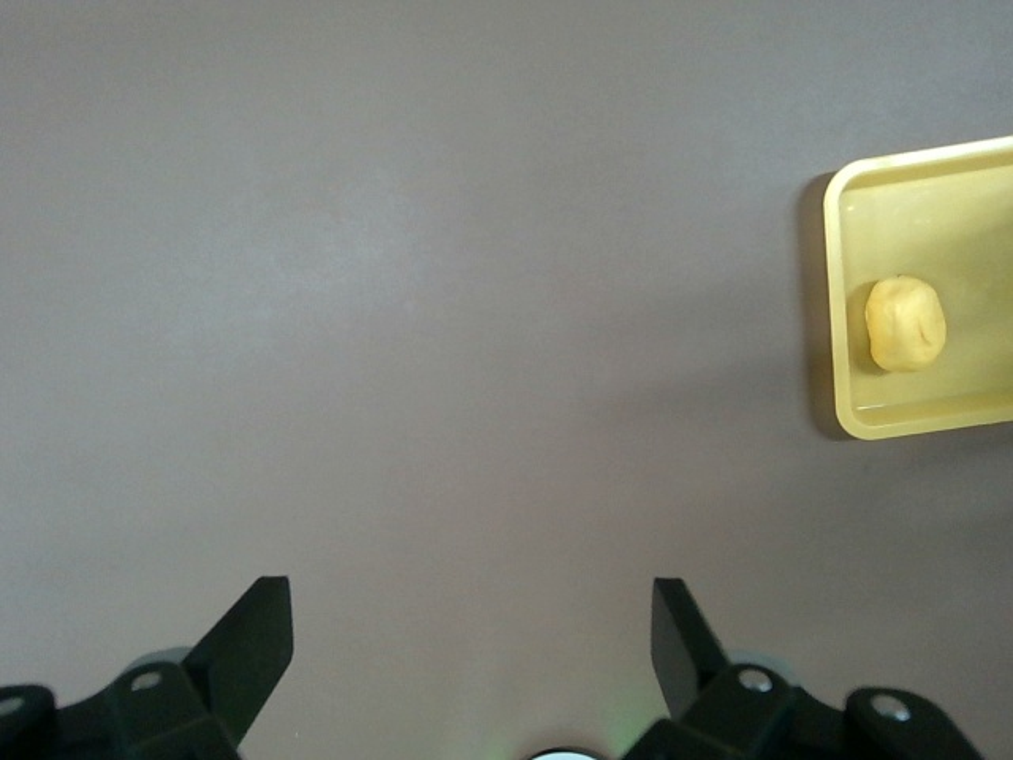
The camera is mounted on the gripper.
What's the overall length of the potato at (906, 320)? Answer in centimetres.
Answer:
8.8
